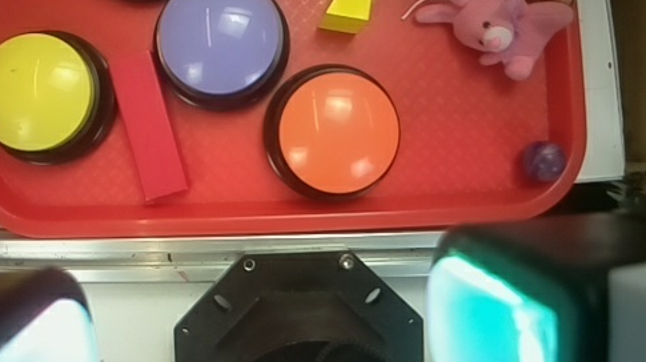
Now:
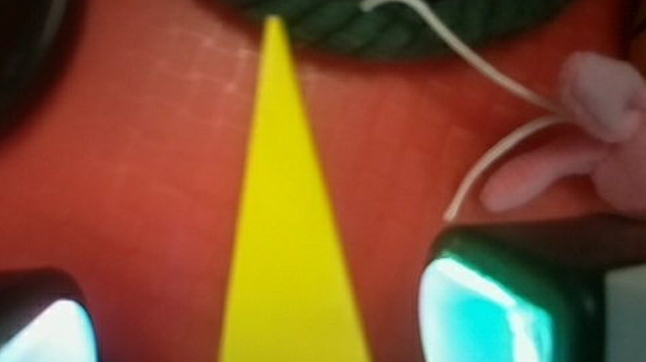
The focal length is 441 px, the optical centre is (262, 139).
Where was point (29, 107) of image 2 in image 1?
out of view
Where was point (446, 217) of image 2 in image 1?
[402, 17]
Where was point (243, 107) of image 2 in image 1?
out of view
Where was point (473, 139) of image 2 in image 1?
[421, 0]
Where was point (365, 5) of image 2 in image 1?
out of view
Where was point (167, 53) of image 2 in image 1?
out of view
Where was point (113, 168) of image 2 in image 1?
out of view
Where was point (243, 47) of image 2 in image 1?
out of view
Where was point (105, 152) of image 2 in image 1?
out of view
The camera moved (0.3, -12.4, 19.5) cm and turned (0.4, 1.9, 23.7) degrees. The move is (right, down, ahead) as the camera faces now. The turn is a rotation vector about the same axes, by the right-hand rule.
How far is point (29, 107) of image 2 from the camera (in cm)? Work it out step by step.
Same point in image 1: out of view, so can't triangulate
Estimated depth ≈ 9.6 cm
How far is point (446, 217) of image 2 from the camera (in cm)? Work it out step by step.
Same point in image 1: (402, 17)
Lens distortion: small
With the camera's turn undone = (402, 17) rotated by (-0.4, -1.9, -23.7) degrees = (327, -21)
Parallax in y = -21 - 217 = -238 px
Pixels from centre = -21 - 139 = -160 px
Depth = (focal length × move down - pixels from centre × move ahead) / parallax = (441 × (-12.4) - (-160) × 19.5) / (-238) = (-5468.4 - (-3120)) / (-238) = -2348.4 / (-238) = 9.9 cm
